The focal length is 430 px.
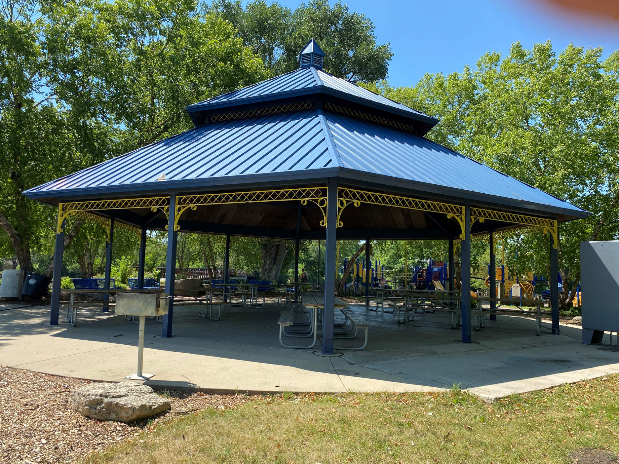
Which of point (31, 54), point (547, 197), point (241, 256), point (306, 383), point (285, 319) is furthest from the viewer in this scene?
point (241, 256)

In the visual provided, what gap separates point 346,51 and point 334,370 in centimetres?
3037

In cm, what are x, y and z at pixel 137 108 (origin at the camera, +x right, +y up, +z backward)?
(-711, 510, -1784)

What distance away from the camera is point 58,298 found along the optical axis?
34.3 feet

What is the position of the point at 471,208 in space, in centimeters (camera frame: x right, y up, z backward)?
(364, 52, -970)

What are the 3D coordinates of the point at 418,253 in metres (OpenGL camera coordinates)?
(6.40, -1.27, -25.45)

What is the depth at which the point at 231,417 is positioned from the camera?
14.9 feet

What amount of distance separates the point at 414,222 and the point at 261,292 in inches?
314

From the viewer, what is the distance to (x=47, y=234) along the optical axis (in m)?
26.8

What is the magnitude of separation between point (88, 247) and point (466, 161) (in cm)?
2611

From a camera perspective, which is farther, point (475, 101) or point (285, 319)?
point (475, 101)

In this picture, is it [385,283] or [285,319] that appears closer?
[285,319]

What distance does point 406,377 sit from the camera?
623 cm

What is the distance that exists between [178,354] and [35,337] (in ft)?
11.7

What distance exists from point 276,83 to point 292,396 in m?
10.2

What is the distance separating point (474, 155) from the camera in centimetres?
2034

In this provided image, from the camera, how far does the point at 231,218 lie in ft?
53.9

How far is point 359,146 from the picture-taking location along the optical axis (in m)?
8.97

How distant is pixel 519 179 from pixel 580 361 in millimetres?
11092

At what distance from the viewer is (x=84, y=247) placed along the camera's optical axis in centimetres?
2809

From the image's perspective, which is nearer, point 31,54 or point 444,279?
point 31,54

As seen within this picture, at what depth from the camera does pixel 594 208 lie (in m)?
15.8

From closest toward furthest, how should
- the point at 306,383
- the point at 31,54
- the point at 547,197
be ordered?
the point at 306,383 → the point at 547,197 → the point at 31,54
